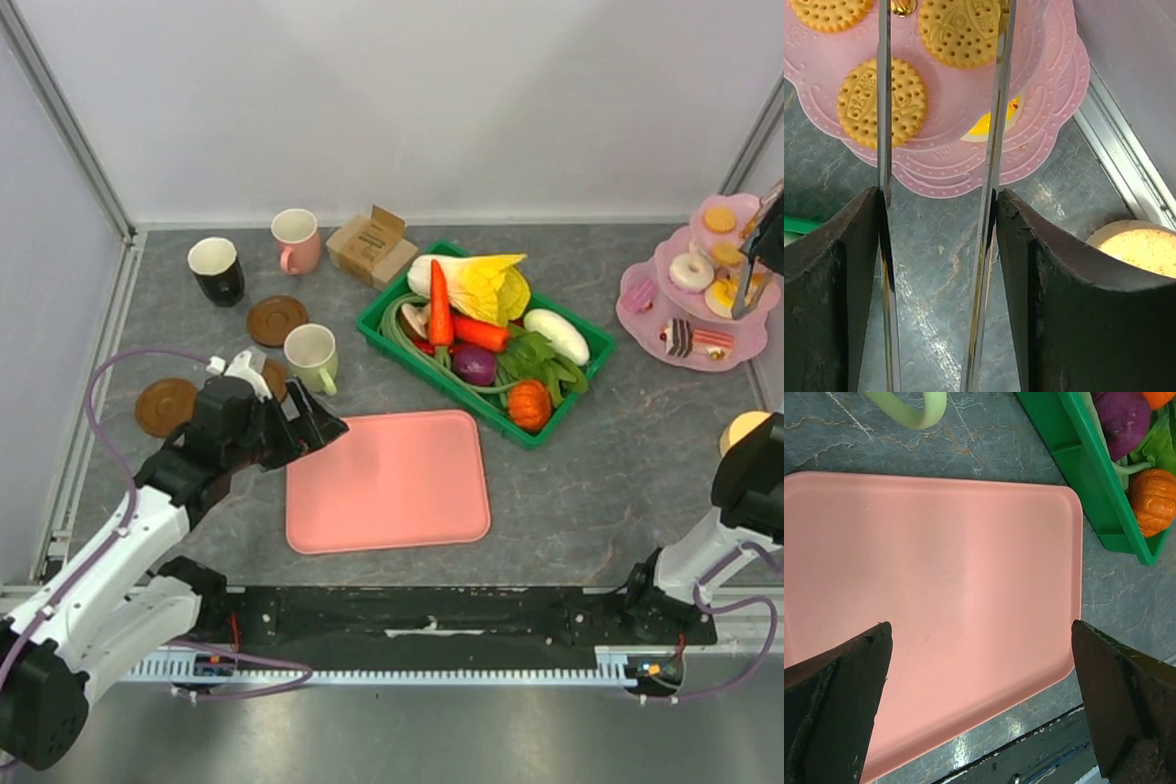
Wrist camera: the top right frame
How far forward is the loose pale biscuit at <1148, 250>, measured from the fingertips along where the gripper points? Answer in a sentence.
Counting only the direction the gripper points, the loose pale biscuit at <1148, 250> is ahead of the jaw tips by 6.9 centimeters.

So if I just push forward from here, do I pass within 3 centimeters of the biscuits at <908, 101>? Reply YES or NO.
YES.

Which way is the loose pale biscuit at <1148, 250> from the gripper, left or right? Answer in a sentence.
In the photo, the loose pale biscuit at <1148, 250> is found to the right of the gripper.

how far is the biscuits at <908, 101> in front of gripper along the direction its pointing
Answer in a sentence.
In the pointing direction, the distance still to close between the jaws and the biscuits at <908, 101> is 6.5 centimeters.

